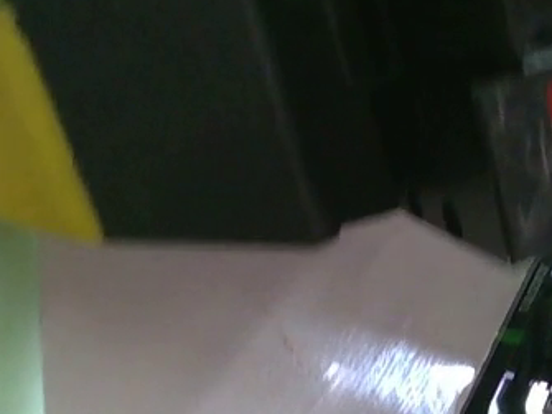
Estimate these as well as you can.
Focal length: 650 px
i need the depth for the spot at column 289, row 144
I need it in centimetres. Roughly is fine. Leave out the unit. 9
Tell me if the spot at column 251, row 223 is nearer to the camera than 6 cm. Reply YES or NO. NO
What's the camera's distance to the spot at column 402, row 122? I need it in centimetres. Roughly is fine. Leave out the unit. 10
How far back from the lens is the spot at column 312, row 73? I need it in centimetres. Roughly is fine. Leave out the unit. 10
